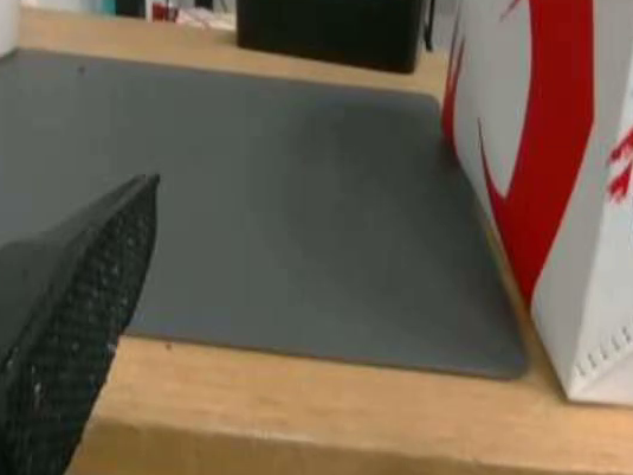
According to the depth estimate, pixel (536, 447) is 18.9 cm from the camera.
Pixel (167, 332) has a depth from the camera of 23.8 cm.
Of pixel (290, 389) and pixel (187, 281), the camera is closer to pixel (290, 389).
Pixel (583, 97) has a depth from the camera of 20.1 cm.
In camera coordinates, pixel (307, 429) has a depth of 19.5 cm.
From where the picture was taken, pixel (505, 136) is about 27.2 cm away.
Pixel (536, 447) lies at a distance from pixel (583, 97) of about 9.4 cm.
